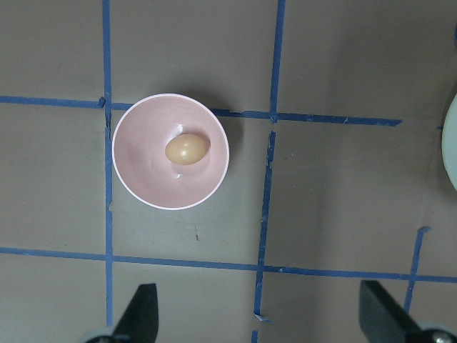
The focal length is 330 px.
* **required lateral move for the egg located at (186, 149):** Left.
* **Own-frame vertical fingertip shift toward the egg located at (186, 149):** Up.
* **fingertip plane to the egg located at (186, 149):** 0.303 m.
